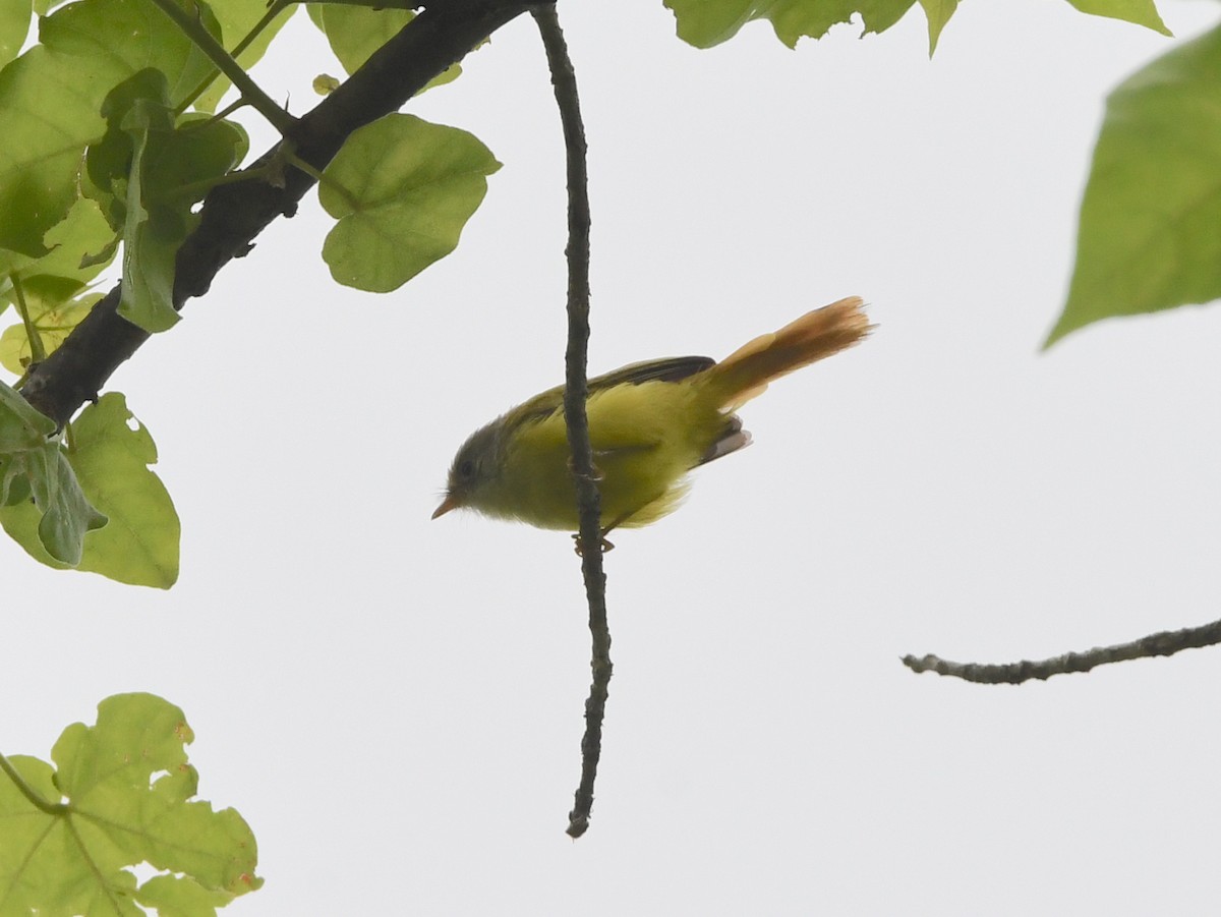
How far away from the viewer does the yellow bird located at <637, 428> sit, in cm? 46.6
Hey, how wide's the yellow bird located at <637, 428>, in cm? 3.7
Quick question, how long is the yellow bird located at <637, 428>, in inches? 4.7
